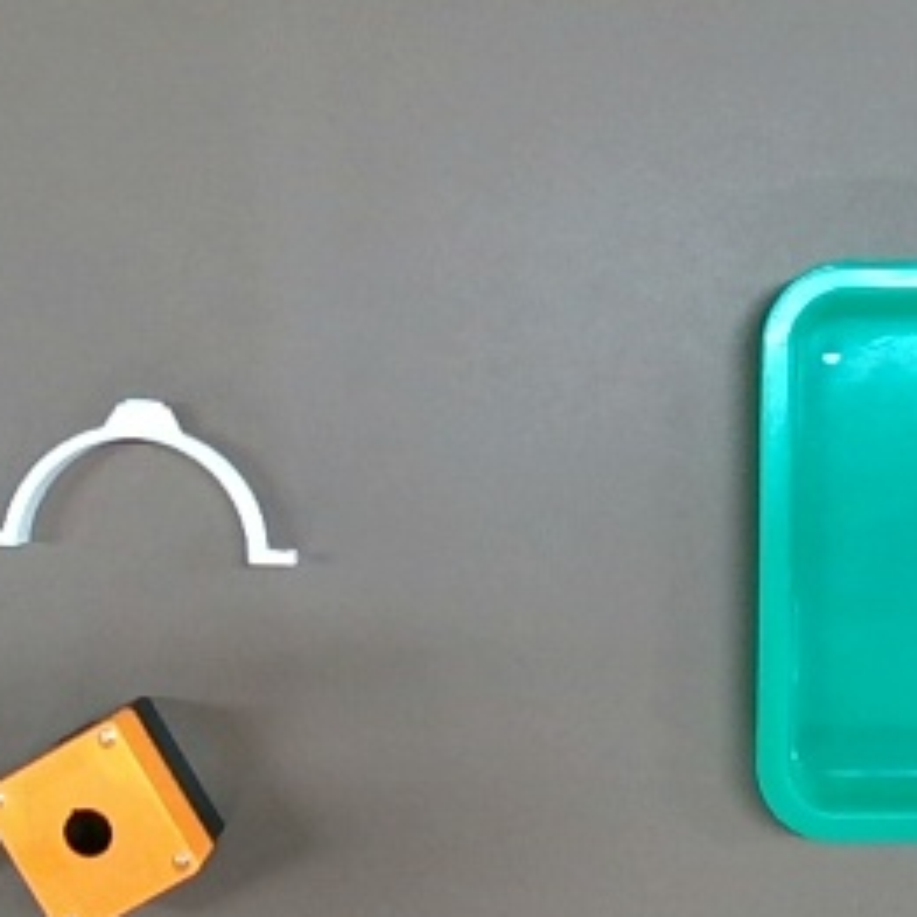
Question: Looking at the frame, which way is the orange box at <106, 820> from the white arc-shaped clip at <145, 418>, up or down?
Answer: down

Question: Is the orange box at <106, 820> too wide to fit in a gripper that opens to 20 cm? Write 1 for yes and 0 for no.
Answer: 0

